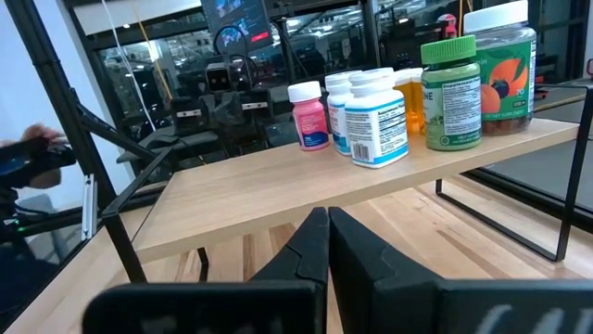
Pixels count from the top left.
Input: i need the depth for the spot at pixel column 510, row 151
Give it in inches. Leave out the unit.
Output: 10.5
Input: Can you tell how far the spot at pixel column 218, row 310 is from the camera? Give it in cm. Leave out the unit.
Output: 3.5
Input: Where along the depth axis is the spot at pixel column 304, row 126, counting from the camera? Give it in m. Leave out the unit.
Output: 0.362
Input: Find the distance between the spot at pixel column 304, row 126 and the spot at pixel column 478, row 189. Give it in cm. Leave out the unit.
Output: 32.3
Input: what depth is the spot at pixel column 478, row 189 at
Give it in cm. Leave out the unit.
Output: 49.0
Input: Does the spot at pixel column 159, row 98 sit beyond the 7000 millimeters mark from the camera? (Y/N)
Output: N
